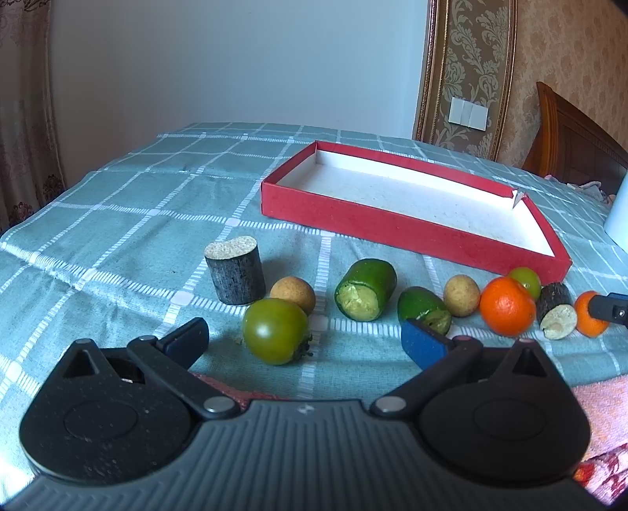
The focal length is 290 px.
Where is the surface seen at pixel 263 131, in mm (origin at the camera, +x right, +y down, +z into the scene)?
(-92, -259, 604)

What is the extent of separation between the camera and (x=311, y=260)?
0.229 metres

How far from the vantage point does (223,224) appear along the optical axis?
265 mm

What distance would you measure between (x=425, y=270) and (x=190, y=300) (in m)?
0.182

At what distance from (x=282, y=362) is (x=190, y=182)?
0.910 ft

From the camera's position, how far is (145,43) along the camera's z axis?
627 millimetres

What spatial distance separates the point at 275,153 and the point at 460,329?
386 millimetres

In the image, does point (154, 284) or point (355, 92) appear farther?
point (355, 92)

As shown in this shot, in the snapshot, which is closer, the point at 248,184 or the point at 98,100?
the point at 248,184

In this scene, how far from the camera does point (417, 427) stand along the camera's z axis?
52 mm

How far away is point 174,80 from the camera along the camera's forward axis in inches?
28.27

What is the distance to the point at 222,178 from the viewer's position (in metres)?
0.355

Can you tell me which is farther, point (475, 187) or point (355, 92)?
point (355, 92)

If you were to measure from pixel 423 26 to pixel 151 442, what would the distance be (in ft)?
3.390

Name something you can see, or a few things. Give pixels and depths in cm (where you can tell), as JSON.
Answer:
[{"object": "dark cylinder", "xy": [234, 275], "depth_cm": 17.2}, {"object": "big green tomato", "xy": [274, 330], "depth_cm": 13.5}, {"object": "tan fruit", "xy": [292, 295]}, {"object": "pink cloth", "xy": [604, 413]}]

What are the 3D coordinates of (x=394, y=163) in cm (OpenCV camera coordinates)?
(12.6, -12.1, 38.8)

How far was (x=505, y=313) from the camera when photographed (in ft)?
0.506

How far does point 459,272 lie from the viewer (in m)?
0.228
